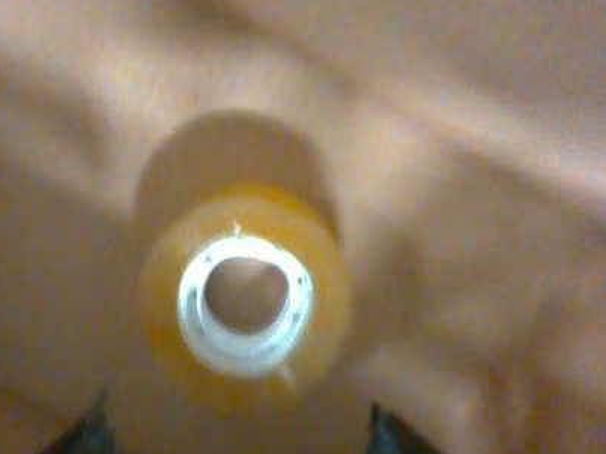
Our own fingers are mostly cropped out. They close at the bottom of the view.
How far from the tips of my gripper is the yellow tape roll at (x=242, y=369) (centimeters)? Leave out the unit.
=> 4.6
